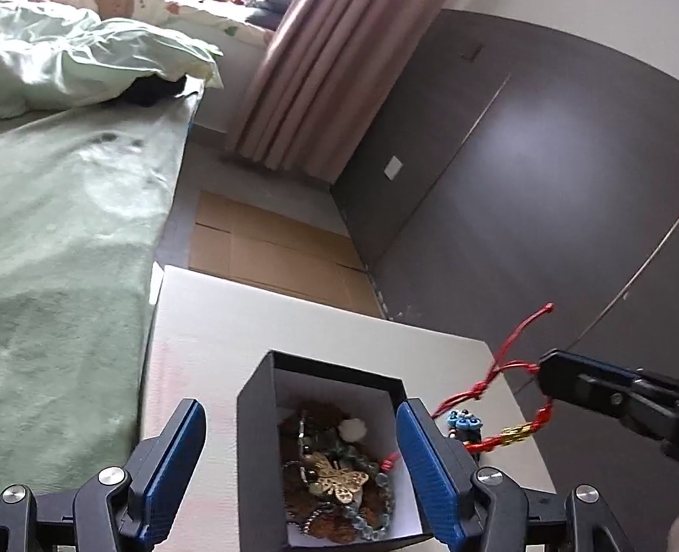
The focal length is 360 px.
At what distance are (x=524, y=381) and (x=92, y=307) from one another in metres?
0.83

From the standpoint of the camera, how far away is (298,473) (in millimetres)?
186

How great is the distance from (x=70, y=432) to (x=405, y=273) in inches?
44.63

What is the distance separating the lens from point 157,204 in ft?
1.20

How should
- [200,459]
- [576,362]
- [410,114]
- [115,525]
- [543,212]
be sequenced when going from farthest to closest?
[410,114] > [543,212] > [200,459] > [576,362] > [115,525]

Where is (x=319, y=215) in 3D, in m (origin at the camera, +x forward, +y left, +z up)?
(1.591, 0.087, 0.271)

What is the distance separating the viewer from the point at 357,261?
4.726ft

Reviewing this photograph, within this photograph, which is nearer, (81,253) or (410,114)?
(81,253)

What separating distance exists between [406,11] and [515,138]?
33.37 inches

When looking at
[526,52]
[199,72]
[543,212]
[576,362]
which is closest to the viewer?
[576,362]

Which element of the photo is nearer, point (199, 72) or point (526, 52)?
point (199, 72)

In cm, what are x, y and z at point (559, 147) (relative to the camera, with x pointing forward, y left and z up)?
(78.2, -58.8, 34.9)

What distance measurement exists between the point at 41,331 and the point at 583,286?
35.08 inches

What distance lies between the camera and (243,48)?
51.45 inches

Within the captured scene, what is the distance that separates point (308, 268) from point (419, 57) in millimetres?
1114

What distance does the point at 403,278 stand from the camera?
1.21 metres

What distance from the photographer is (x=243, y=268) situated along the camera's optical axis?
1.04 m

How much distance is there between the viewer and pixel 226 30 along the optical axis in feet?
4.04

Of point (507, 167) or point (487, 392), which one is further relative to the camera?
point (507, 167)

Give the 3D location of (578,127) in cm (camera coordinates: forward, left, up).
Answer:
(73.6, -63.2, 39.8)

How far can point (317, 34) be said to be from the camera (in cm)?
123.5

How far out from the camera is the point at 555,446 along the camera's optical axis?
0.61m

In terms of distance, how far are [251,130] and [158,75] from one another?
3.224 ft
